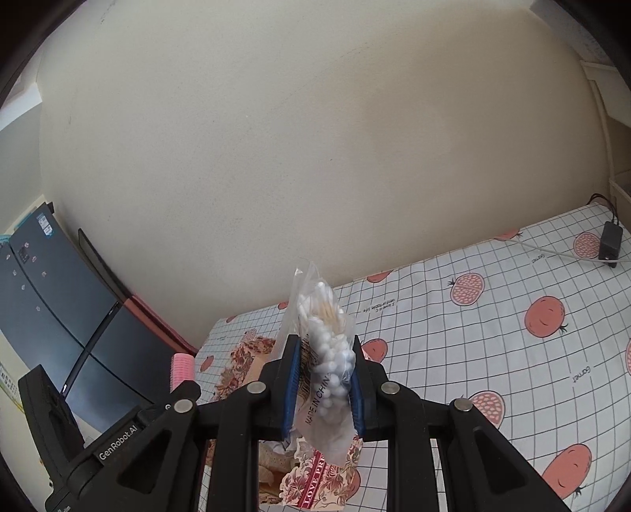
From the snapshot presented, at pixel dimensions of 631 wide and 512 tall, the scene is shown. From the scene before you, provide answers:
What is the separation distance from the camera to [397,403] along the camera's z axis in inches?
2.60

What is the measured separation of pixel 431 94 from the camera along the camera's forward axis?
29.4 cm

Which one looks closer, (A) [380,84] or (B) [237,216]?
(A) [380,84]

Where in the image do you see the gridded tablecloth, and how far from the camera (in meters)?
[493, 335], 0.265 meters

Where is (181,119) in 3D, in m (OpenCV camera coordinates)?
(-0.346, -0.396, 0.437)

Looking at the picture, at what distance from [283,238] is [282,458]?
50.6 cm

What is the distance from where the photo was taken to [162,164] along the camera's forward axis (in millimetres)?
547

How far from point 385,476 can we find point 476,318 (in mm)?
252

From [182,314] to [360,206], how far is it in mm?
1177

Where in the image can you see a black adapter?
(609, 244)

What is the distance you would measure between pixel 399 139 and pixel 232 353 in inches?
19.47

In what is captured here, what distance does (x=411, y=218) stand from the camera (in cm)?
47.9

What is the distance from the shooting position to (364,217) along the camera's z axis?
0.51 m

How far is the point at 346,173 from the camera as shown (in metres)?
0.46

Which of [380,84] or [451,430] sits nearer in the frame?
[451,430]

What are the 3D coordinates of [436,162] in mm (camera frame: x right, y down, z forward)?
(219, -217, 380)

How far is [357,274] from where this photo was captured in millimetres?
628

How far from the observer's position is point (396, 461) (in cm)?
4.5

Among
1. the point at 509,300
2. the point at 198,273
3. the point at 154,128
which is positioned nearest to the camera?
the point at 509,300
